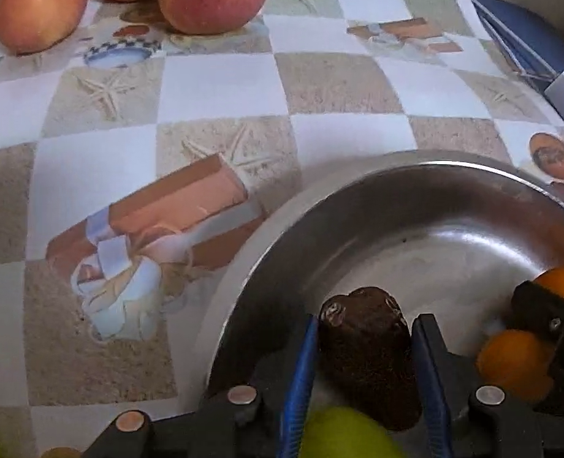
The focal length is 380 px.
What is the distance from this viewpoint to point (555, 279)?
14.1 centimetres

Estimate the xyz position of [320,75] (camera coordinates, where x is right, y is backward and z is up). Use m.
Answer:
(0.020, -0.205, 0.089)

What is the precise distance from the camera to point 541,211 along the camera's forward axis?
15.9cm

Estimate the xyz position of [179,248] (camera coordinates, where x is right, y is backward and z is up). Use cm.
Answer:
(-4.3, -15.2, -0.8)

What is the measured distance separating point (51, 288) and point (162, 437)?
10.0 cm

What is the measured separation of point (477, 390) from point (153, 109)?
0.600 ft

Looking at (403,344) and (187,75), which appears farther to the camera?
(187,75)

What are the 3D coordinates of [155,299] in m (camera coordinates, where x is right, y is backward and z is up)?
(-0.051, -0.143, -0.027)

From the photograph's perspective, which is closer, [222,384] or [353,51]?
[222,384]

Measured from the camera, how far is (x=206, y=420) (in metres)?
0.070

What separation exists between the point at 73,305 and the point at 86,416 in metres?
0.044

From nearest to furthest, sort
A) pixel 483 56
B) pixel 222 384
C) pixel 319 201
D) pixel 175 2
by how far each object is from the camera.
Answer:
pixel 222 384, pixel 319 201, pixel 175 2, pixel 483 56

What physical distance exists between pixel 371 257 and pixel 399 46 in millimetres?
182

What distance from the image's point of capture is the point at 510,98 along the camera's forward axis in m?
0.228

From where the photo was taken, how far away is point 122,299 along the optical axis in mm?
140

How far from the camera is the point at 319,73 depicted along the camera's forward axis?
0.207m

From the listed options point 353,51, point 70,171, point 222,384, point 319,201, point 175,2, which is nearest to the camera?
point 222,384

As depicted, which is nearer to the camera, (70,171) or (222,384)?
(222,384)

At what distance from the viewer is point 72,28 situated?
8.23 inches

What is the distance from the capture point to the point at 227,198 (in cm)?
16.2

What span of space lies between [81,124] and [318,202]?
0.131 metres

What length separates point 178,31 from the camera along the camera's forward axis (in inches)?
8.78

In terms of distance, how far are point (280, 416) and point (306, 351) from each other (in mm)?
25
